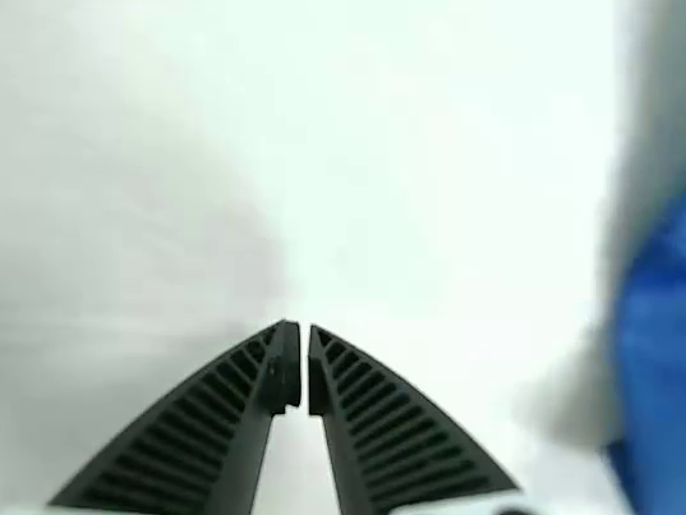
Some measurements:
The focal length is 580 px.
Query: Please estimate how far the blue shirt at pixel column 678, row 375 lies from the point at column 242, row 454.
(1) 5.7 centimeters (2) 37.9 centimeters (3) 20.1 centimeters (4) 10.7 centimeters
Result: (4) 10.7 centimeters
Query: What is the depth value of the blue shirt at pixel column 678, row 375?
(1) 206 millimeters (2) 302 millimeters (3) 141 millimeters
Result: (3) 141 millimeters
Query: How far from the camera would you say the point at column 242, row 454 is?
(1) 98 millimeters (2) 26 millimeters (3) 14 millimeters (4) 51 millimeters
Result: (1) 98 millimeters
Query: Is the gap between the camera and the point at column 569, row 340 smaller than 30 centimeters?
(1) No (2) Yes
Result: (2) Yes
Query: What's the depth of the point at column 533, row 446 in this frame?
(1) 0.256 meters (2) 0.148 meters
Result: (2) 0.148 meters
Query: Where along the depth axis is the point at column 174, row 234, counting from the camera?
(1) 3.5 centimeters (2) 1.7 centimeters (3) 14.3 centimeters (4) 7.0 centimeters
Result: (3) 14.3 centimeters
